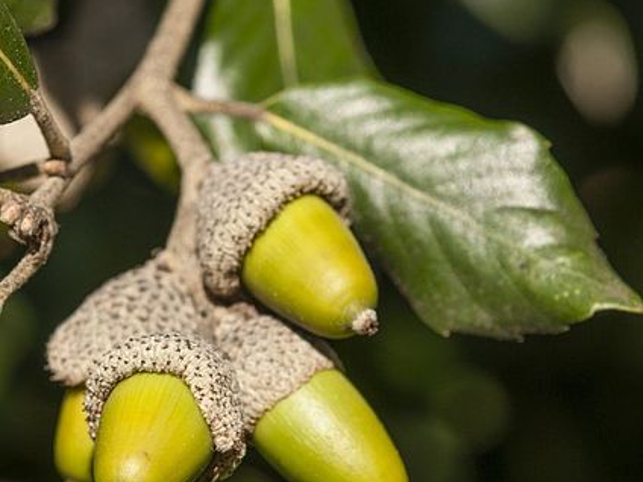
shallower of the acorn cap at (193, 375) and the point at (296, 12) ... acorn cap at (193, 375)
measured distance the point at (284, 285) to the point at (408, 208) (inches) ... 1
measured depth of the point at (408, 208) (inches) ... 9
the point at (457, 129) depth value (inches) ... 9
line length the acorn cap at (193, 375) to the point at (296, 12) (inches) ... 4
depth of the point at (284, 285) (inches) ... 9
